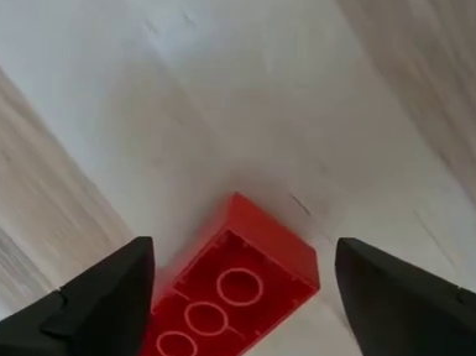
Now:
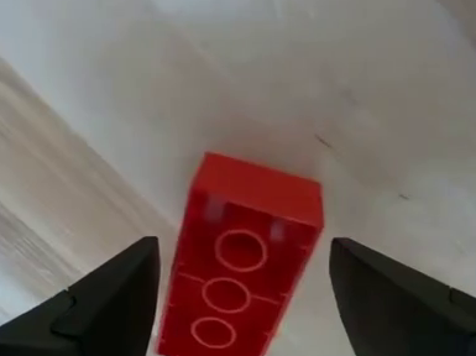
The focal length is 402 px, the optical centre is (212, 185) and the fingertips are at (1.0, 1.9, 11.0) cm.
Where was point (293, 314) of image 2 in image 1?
[253, 352]
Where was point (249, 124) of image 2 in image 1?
[236, 180]
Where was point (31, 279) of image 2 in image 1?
[8, 293]
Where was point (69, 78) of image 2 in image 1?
[80, 117]
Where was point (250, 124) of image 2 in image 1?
[237, 180]
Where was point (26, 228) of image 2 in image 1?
[14, 245]
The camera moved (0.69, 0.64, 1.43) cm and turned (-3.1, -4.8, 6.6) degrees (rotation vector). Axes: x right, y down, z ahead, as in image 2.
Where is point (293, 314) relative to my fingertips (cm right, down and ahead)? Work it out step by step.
Same point in image 1: (253, 352)
Lens distortion: small, but the shift is too small to rely on once the turn is undone
Depth ≈ 13.8 cm
Right of the camera = (x − centre x) × depth ÷ focal length = (293 − 212) × 13.8 ÷ 402 = 2.8 cm
Down from the camera = (y − centre y) × depth ÷ focal length = (314 − 185) × 13.8 ÷ 402 = 4.4 cm
From the fingertips = (right, down, depth) − fingertips = (2.8, 4.4, 13.8) − (1.0, 1.9, 11.0) = (1.8, 2.5, 2.8) cm
Between the fingers? no
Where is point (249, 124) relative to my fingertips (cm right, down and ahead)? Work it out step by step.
Same point in image 1: (236, 180)
Lens distortion: small
Without the rotation = (236, 180) rotated by (3.1, 4.8, -6.6) degrees = (268, 153)
Shift in y = 153 − 124 = 29 px
Pixels from centre = 153 − 185 = -32 px
Depth = (focal length × move down − pixels from centre × move ahead) ÷ shift = (402 × 0.64 − (-32) × 1.43) ÷ 29 = (257.28 − (-45.76)) ÷ 29 = 303.04 ÷ 29 = 10.4 cm
Right of the camera = (x − centre x) × depth ÷ focal length = (249 − 212) × 10.4 ÷ 402 = 1.0 cm
Down from the camera = (y − centre y) × depth ÷ focal length = (124 − 185) × 10.4 ÷ 402 = -1.6 cm
From the fingertips = (right, down, depth) − fingertips = (1.0, -1.6, 10.4) − (1.0, 1.9, 11.0) = (0.0, -3.5, -0.6) cm
Between the fingers? no
